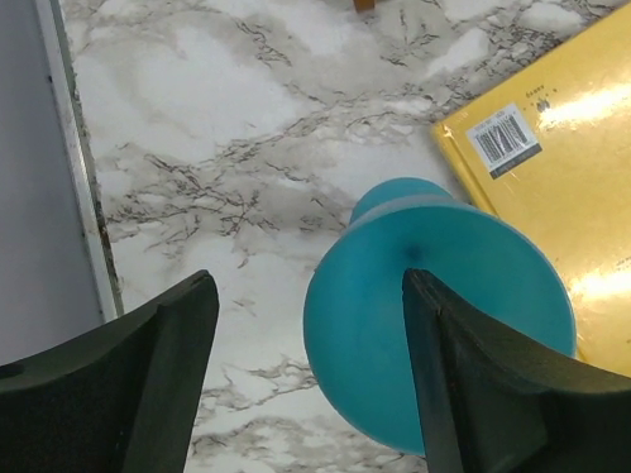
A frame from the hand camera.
Question: Which is farther from the spot the photo was taken from, the surface at (159, 244) or the surface at (428, 359)? Reply in plain English.
Answer: That would be the surface at (159, 244).

Question: is the surface at (27, 46) closer than 50 centimetres to the camera
Answer: yes

Question: At what distance from the camera does the surface at (507, 28) appear? Give it in centimetres. A rough figure will do. Reply in plain English.
Answer: About 28 centimetres from the camera.

Question: Estimate the camera's range to the surface at (606, 39). Give it in centimetres. A rough figure will do. Reply in plain English.
Answer: The camera is 26 centimetres from the surface at (606, 39).

